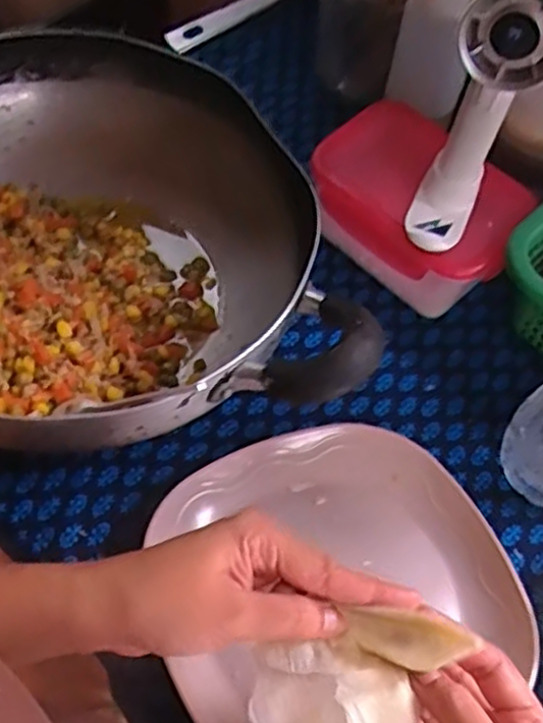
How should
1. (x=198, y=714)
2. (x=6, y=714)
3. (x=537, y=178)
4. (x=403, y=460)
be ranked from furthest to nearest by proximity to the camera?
(x=537, y=178), (x=403, y=460), (x=198, y=714), (x=6, y=714)

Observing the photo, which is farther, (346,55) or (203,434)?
(346,55)

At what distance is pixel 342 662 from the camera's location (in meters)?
0.319

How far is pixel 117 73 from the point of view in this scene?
0.556 m

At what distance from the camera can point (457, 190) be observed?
509 mm

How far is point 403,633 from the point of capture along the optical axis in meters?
0.306

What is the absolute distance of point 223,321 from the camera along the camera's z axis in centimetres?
53.0

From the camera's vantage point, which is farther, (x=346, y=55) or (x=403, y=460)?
(x=346, y=55)

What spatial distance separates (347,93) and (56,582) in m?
0.527

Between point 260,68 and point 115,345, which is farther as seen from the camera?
point 260,68

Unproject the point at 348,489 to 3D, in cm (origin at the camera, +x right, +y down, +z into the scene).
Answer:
(5.2, 8.6, 48.1)

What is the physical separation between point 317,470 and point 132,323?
0.552 ft

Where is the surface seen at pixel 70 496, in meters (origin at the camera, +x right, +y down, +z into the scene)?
(-0.130, 0.087, 0.456)

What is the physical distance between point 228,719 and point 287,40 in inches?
23.32

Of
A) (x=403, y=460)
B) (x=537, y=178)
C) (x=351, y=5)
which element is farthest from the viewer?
(x=351, y=5)

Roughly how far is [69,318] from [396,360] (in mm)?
238

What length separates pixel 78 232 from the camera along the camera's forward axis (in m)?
0.556

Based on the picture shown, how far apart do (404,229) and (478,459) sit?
168mm

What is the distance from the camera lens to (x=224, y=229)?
1.806 feet

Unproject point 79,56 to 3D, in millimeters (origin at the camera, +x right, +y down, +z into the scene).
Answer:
(-141, -221, 551)

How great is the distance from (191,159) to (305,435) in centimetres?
22.8

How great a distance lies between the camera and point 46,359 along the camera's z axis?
44.4cm

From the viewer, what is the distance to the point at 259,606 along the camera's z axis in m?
0.307
